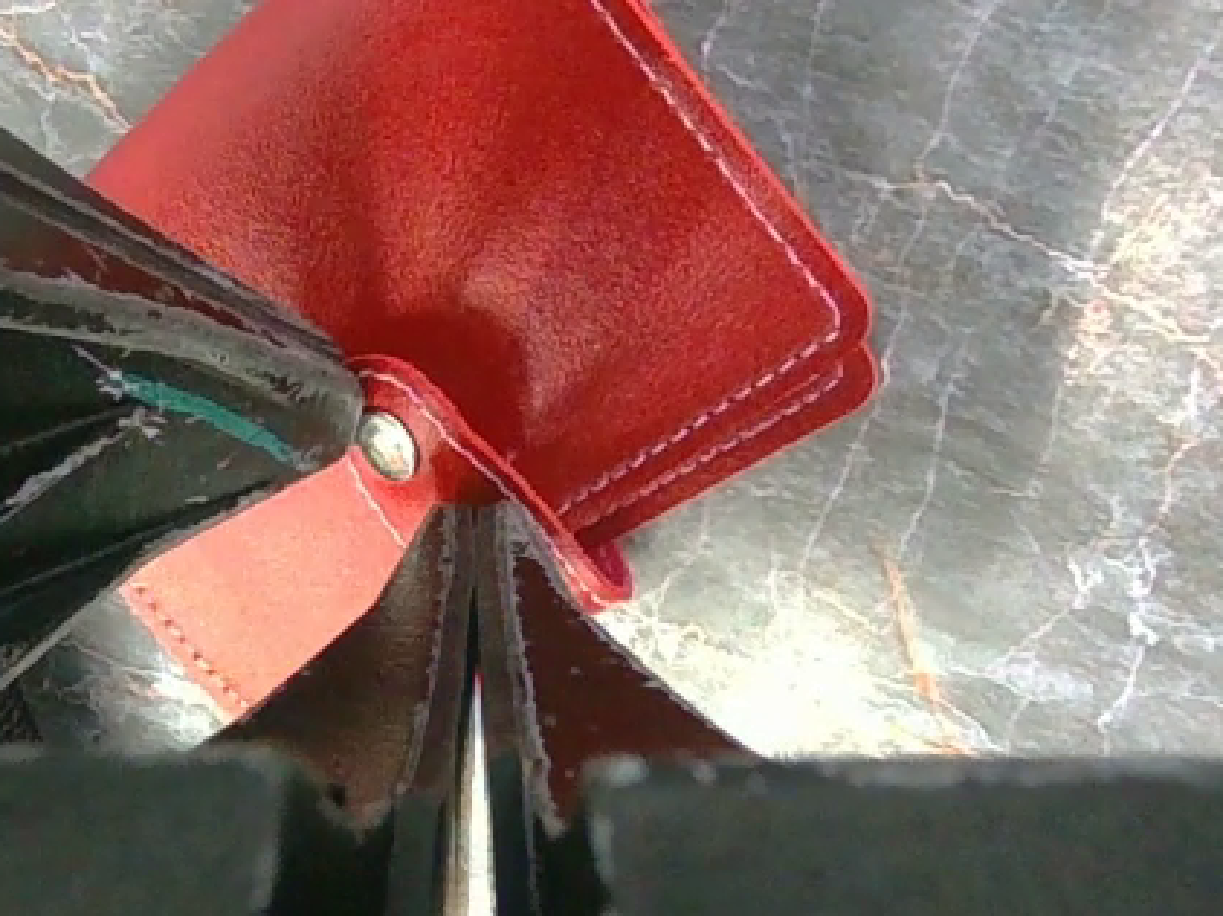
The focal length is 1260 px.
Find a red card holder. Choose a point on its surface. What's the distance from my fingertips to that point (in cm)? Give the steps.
Where the fingertips would meet: at (479, 531), depth: about 14.9 cm
Red card holder: at (447, 152), depth: about 13.9 cm
Forward = object depth - fingertip depth = 13.9 - 14.9 = -1.0 cm
Right of the fingertips: about -0.3 cm
Down from the fingertips: about -4.3 cm
Total distance = sqrt(forward^2 + right^2 + down^2) = sqrt((-1.0)^2 + (-0.3)^2 + (-4.3)^2) = 4.4 cm
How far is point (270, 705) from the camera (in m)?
0.089
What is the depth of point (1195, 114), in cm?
12.7
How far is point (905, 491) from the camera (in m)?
0.150
